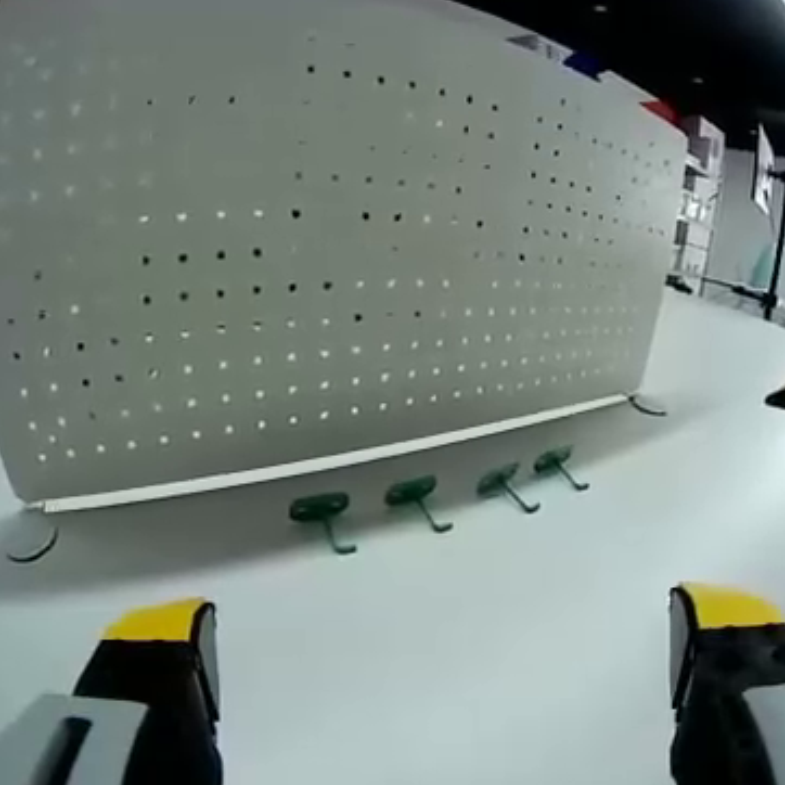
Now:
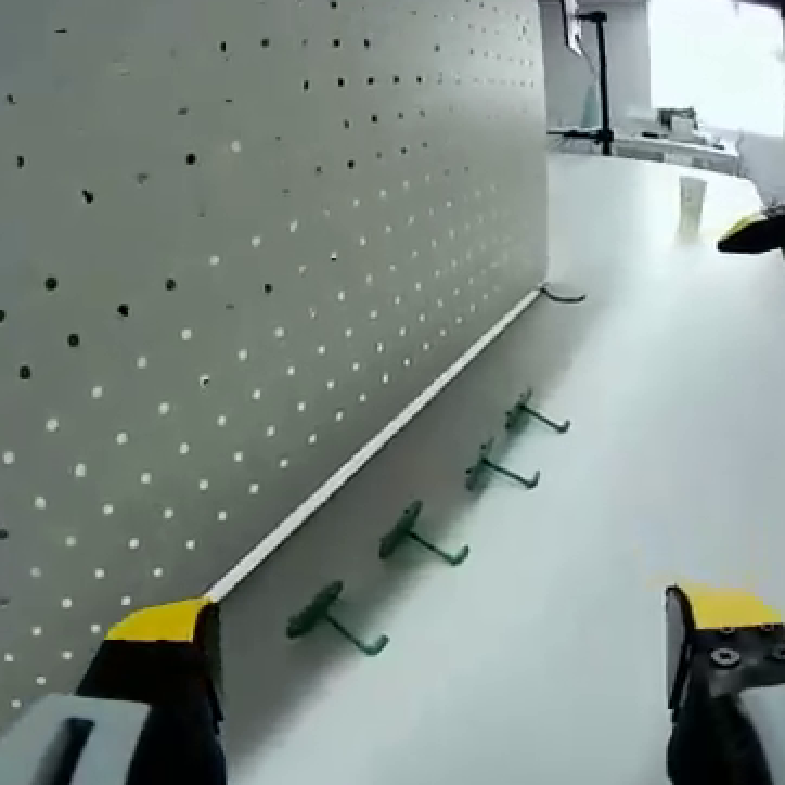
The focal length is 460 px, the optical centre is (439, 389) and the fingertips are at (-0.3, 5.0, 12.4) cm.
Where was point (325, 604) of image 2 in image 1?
[327, 510]
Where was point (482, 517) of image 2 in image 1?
[476, 514]
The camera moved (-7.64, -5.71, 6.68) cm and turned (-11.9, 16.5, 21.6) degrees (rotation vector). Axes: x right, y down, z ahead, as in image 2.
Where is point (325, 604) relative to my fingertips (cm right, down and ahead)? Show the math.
Match in image 1: (327, 510)
Lens distortion: too large to triangulate
Depth by eye ≈ 23.4 cm
Right of the camera ≈ -6.5 cm
Down from the camera ≈ 12.2 cm
Offset = (right, down, depth) − fingertips = (-6.5, 12.2, 23.4) − (-0.3, 5.0, 12.4) = (-6.2, 7.2, 11.0) cm
Is that point where the fingertips would close? no
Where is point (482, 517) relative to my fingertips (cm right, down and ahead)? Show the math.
Match in image 1: (476, 514)
Lens distortion: small
With the camera's turn undone = (476, 514) rotated by (11.9, -16.5, -21.6) degrees = (371, 421)
Parallax in x = 371 − 482 = -111 px
Pixels from centre = 371 − 439 = -68 px
Depth = (focal length × move right − pixels from centre × move ahead) / parallax = (460 × (-7.64) − (-68) × 6.68) / (-111) = (-3514.4 − (-454.24)) / (-111) = -3060.16 / (-111) = 27.6 cm
Right of the camera ≈ 2.6 cm
Down from the camera ≈ 7.9 cm
Offset = (right, down, depth) − fingertips = (2.6, 7.9, 27.6) − (-0.3, 5.0, 12.4) = (2.9, 2.9, 15.2) cm
Is that point where the fingertips would close? no
